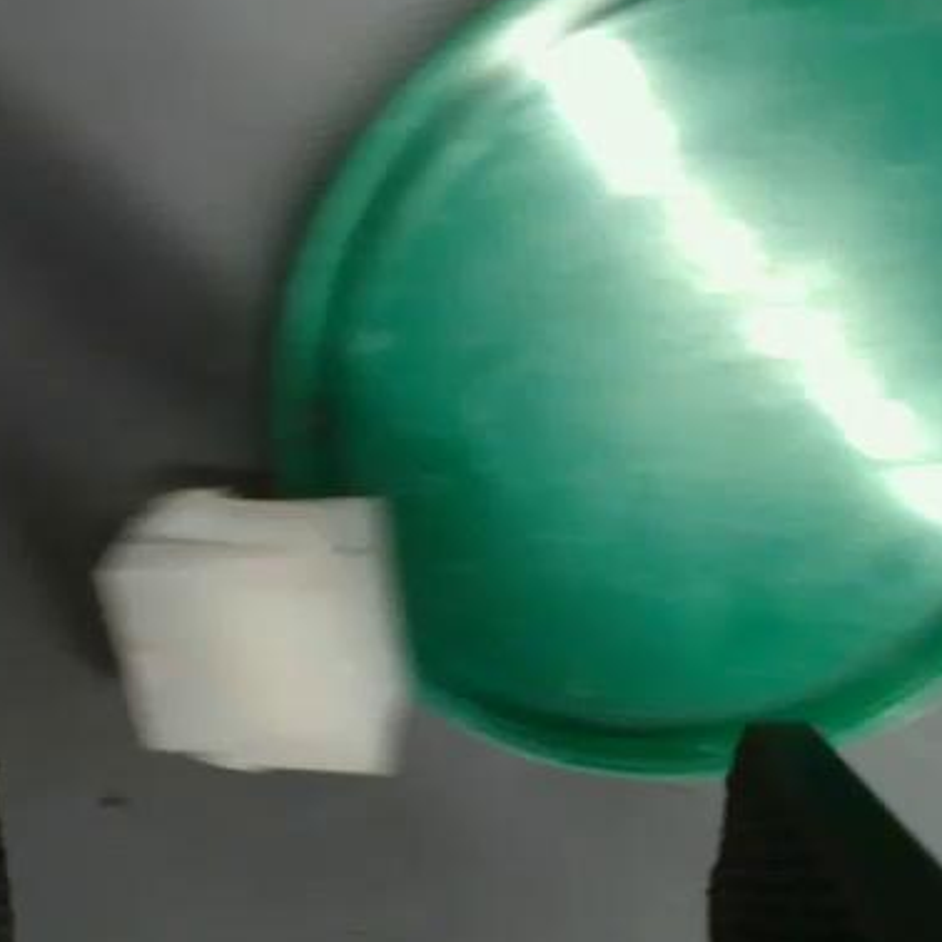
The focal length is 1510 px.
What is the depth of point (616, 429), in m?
0.151
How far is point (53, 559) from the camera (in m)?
0.153
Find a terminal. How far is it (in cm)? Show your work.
Position in the image: (250, 629)
Edges: (106, 625), (402, 637)
Size in the image = sqrt((402 - 106)**2 + (637 - 625)**2) = 296 px
Actual size ~ 3.0 cm
Distance = focal length * actual size / size in the image = 1510 * 3.0 / 296 = 15.3 cm
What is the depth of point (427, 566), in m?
0.154
